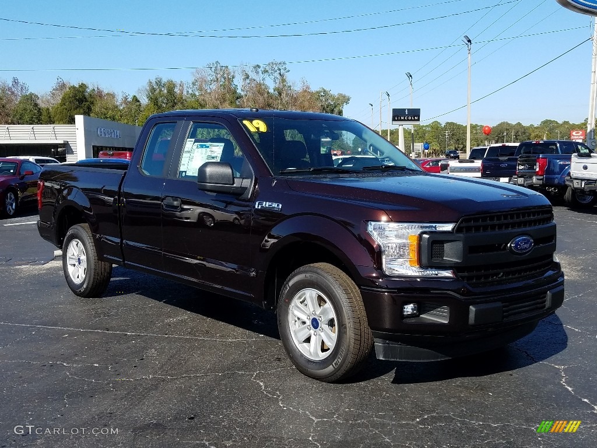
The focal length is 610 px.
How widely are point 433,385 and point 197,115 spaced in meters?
3.06

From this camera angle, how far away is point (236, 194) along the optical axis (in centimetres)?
474

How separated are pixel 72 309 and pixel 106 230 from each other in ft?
3.11

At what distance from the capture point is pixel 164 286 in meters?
7.55

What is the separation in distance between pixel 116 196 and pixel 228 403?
286 cm

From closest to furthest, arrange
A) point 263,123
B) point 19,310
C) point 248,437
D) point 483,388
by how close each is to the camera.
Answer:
point 248,437
point 483,388
point 263,123
point 19,310

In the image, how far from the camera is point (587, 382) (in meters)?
4.25

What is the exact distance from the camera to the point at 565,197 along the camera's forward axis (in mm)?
17219

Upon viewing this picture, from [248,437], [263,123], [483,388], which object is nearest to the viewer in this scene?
[248,437]

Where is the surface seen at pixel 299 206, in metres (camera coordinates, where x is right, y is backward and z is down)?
(0.01, -4.30, -0.13)

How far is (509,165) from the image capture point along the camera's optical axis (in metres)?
22.3

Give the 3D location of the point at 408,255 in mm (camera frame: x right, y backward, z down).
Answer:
(680, -3770, 197)

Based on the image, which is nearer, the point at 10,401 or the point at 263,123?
the point at 10,401

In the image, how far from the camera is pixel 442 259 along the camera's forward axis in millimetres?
3764

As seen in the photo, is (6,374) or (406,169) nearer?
(6,374)

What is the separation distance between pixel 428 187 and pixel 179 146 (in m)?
2.39

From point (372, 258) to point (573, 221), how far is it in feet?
38.0

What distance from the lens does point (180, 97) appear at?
3095 inches

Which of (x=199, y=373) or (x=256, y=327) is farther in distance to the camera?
(x=256, y=327)

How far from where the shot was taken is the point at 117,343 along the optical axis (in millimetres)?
5262

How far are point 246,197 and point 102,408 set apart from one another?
71.3 inches

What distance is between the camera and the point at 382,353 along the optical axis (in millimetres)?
3918

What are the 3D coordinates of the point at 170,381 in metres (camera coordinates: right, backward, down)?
(-0.91, -4.33, 1.12)
